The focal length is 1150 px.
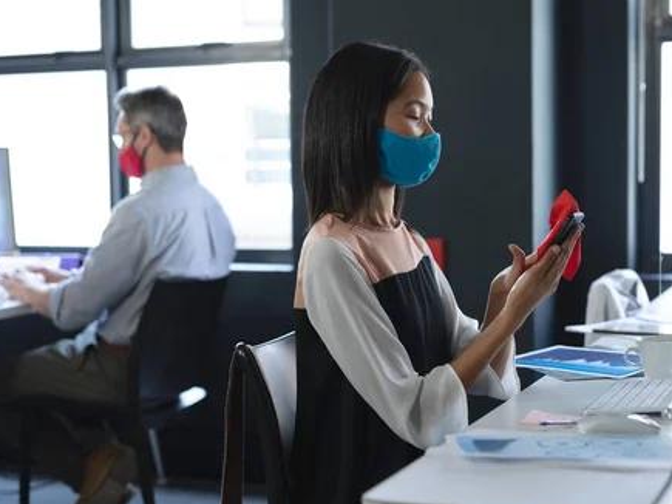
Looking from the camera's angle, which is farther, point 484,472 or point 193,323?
point 193,323

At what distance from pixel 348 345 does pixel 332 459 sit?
0.19 metres

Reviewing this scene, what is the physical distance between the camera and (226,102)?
161 inches

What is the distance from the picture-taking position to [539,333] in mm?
3393

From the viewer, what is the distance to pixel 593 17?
3.68m

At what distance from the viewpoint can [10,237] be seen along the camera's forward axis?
3858 mm

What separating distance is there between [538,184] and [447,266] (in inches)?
14.0

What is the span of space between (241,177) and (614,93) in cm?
131

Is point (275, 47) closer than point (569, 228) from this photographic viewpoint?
No

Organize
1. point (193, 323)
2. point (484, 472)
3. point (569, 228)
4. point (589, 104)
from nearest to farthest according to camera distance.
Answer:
point (484, 472), point (569, 228), point (193, 323), point (589, 104)

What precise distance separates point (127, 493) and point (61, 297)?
60cm

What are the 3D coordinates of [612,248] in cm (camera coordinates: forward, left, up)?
(369, -88, 1)

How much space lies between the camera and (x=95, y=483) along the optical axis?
3255 millimetres

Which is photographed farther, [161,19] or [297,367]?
[161,19]

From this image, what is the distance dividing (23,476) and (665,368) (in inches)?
78.1

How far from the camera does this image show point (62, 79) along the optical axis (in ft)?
14.2

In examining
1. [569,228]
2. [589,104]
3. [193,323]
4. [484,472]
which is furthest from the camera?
[589,104]

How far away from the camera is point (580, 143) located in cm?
371

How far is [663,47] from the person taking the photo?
12.2 feet

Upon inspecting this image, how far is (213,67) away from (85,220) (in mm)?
791

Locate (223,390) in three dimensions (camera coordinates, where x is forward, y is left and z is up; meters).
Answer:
(3.91, 0.38, -0.47)

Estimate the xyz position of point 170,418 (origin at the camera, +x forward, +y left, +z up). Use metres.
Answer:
(3.17, 0.45, -0.46)

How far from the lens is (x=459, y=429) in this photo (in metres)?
1.61
